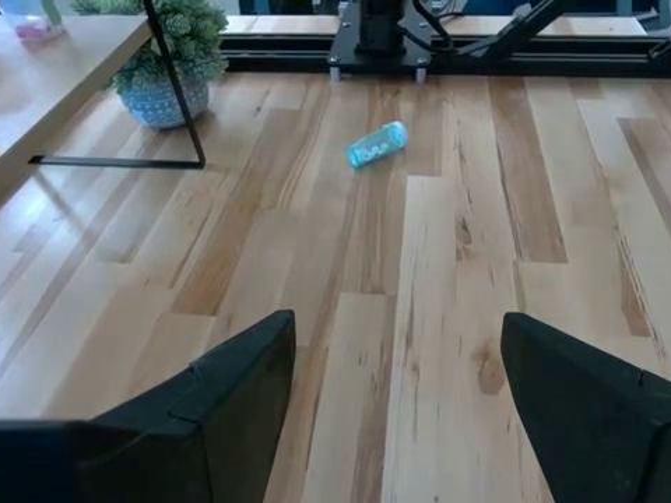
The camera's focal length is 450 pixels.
- less depth (the spot at pixel [610, 457] vs the spot at pixel [552, 137]): The spot at pixel [610, 457]
- less depth (the spot at pixel [206, 193] vs the spot at pixel [498, 285]): The spot at pixel [498, 285]
- less depth (the spot at pixel [582, 175] vs the spot at pixel [161, 352]): The spot at pixel [161, 352]
- lens-to-spot at pixel [318, 330] distance: 0.327m
- the spot at pixel [582, 175]–the spot at pixel [206, 193] distance: 0.359m
- Euclidean the spot at pixel [318, 330]–the spot at pixel [161, 352]: 0.111m
